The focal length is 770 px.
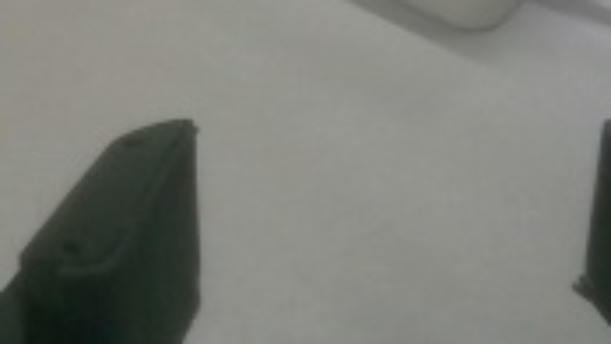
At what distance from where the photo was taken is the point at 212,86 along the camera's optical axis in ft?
0.73

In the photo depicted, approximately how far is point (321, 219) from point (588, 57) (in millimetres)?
93

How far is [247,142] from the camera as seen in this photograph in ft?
0.69

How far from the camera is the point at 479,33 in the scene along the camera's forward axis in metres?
0.23

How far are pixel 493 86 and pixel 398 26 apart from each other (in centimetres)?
3.6

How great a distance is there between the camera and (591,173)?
0.19m

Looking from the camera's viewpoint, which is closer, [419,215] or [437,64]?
[419,215]

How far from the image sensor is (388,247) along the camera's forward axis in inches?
7.38

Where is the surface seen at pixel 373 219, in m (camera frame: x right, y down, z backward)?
(0.017, 0.012, -0.192)

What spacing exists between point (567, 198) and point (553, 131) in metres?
0.02

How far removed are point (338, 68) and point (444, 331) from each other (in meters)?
0.09

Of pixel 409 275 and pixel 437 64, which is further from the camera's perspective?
pixel 437 64

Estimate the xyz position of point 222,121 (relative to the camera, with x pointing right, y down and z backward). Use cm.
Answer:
(-2.3, -1.5, -21.5)

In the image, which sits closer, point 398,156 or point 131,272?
point 131,272

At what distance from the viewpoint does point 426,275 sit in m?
0.18

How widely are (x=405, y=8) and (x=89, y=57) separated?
0.10 metres

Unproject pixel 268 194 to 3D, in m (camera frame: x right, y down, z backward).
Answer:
(-0.009, 0.006, -0.199)

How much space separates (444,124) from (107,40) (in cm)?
10.8

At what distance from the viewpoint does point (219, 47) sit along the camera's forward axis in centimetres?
23.2

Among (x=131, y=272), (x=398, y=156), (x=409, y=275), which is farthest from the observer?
(x=398, y=156)

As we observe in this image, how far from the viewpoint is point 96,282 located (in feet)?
0.23

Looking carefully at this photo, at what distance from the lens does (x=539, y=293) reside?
0.18 meters

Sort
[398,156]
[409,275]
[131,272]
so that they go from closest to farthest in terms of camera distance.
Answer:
[131,272] → [409,275] → [398,156]
